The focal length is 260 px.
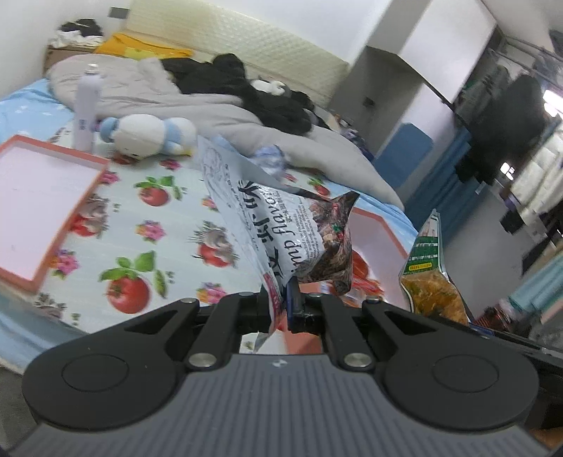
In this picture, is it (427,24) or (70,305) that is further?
(427,24)

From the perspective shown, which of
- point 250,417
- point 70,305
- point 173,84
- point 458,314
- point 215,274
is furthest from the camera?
point 173,84

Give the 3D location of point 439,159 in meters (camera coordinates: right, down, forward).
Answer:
(1.551, -0.603, 2.205)

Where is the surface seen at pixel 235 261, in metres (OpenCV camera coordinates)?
(-0.087, 0.075, 0.492)

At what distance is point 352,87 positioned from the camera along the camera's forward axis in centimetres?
202.7

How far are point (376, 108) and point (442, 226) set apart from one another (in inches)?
49.13

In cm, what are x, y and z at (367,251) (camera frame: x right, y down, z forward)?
(23.6, 8.2, 69.5)

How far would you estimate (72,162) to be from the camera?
1.484 feet

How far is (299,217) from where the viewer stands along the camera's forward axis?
162 mm

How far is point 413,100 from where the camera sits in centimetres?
173.5

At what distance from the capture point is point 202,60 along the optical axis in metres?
1.616

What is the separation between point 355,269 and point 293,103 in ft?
2.863

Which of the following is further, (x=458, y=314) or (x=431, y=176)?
(x=431, y=176)

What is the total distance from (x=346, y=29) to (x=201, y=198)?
2.037m

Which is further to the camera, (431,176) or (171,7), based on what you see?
(431,176)

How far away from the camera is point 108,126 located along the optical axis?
49.9cm

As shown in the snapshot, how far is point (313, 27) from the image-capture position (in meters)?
1.673

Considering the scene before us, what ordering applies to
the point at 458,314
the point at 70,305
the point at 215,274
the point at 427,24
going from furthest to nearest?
the point at 427,24 > the point at 215,274 > the point at 70,305 > the point at 458,314

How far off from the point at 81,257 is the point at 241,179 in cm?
35.8

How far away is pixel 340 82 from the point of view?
1.970 metres

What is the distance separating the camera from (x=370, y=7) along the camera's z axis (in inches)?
62.05

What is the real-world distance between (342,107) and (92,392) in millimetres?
2418

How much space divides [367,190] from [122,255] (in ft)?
3.033
